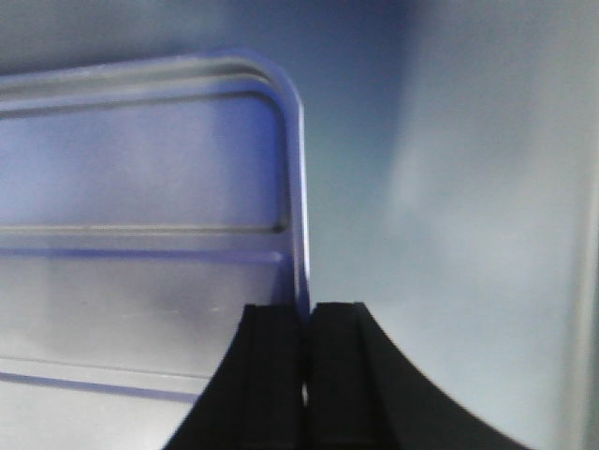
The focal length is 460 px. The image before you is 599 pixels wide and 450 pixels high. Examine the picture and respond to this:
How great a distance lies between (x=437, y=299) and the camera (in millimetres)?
144

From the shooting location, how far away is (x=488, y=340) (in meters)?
0.143

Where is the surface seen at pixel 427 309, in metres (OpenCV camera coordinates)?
(0.040, 0.031, 0.145)

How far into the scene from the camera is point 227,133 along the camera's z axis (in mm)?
137

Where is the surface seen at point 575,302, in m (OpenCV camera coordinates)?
(0.081, 0.027, 0.137)

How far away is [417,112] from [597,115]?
4.9 cm

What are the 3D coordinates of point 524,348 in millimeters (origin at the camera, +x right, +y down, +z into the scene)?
(68, 42, 142)

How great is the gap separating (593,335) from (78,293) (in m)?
0.161

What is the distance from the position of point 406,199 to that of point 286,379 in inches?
3.02

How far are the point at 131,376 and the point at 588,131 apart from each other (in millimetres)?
158

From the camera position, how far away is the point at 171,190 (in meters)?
0.146

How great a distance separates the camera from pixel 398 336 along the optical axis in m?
0.147

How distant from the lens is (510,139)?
0.135m

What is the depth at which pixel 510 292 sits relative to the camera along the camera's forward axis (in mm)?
141

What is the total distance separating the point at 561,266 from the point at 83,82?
15.4cm

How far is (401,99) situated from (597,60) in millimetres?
54

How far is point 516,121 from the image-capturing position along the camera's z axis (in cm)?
13.4

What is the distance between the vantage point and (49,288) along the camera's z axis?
15.7 cm
